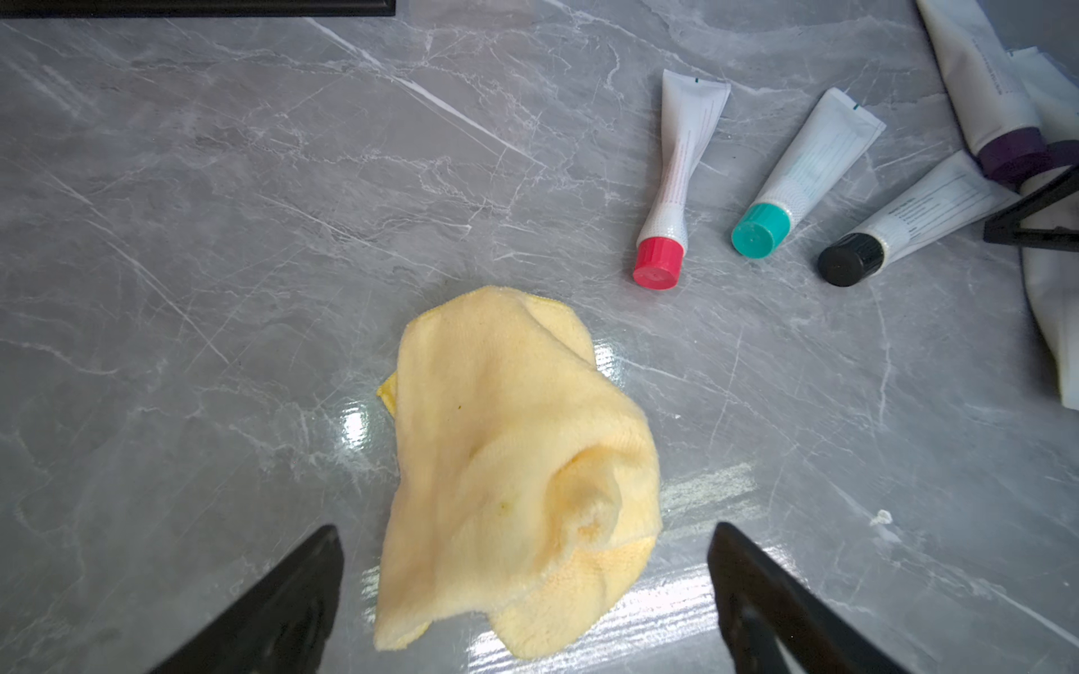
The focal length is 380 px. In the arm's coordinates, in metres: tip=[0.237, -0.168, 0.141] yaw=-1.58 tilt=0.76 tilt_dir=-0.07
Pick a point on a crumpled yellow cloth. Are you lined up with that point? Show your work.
Crumpled yellow cloth: at (514, 454)
Going straight down, the gripper lands at: (522, 504)
Offset right in the picture ≈ -0.003 m
Offset up in the picture ≈ 0.020 m
Picture right, in the arm's axes = (cos(yaw), sin(yaw)) = (cos(-1.58), sin(-1.58)) = (-0.009, -1.000)
Picture up, in the arm's axes = (-sin(yaw), cos(yaw)) = (1.000, -0.009)
Move = offset right * picture right + offset up * picture up = -0.003 * (-0.009, -1.000) + 0.020 * (1.000, -0.009) = (0.020, 0.003) m
New position = tip + move = (0.237, -0.168) + (0.020, 0.003) = (0.257, -0.165) m
Distance to move = sqrt(0.020^2 + 0.003^2) = 0.02022 m
Lined up (within 0.02 m)? 0.02022 >= 0.02, so no
